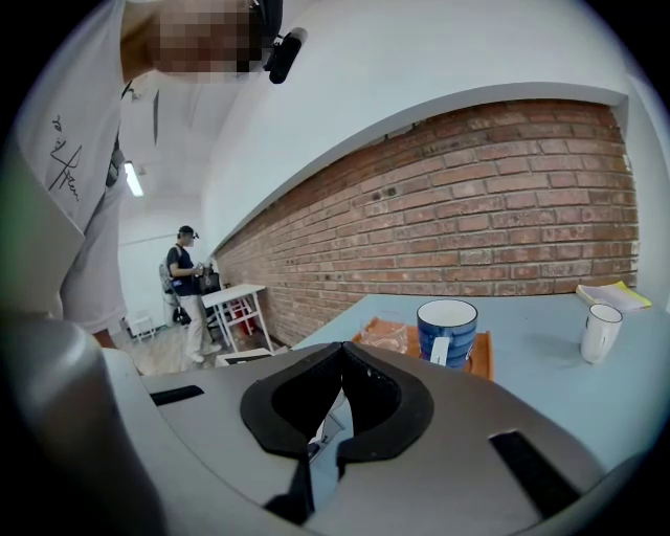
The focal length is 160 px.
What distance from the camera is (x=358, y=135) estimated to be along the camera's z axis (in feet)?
1.612

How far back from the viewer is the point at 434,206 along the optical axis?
50.1cm

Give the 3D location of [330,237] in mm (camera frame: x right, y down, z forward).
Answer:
(-55, -158, 843)

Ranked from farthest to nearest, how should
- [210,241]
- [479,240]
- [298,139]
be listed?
[210,241] → [298,139] → [479,240]

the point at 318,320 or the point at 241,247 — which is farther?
the point at 241,247

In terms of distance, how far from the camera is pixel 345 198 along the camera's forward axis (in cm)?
72.6

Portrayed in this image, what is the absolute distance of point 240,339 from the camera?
191.4 centimetres

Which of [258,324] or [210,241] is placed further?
[210,241]

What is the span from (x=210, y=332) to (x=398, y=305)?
316.4cm

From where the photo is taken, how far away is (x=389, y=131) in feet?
1.550

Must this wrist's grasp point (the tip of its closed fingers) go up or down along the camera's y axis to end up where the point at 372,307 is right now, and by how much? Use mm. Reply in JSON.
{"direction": "down", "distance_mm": 108}

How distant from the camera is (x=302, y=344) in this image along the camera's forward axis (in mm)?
436

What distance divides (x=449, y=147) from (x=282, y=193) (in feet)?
3.023

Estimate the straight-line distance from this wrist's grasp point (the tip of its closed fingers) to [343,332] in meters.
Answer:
0.393

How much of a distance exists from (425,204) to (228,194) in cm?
188.8

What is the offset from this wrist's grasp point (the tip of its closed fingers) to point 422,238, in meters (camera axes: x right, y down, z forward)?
(0.315, -0.160, 0.449)

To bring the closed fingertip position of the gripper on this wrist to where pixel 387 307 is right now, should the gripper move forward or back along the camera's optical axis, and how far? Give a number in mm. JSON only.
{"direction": "forward", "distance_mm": 478}

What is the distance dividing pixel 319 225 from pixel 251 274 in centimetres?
133.6

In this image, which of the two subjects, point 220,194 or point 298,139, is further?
point 220,194

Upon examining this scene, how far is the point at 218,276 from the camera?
109.30 inches

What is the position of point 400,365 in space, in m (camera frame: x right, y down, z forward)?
(0.033, 0.055, 0.076)

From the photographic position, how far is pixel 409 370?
72 millimetres

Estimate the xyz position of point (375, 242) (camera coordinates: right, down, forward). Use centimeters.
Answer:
(15.3, -10.6, 68.4)

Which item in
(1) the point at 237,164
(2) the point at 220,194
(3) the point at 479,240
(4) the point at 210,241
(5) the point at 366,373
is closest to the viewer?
(5) the point at 366,373

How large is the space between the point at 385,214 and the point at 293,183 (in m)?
0.563

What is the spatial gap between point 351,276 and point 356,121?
0.680 metres

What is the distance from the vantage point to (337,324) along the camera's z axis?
52.9cm
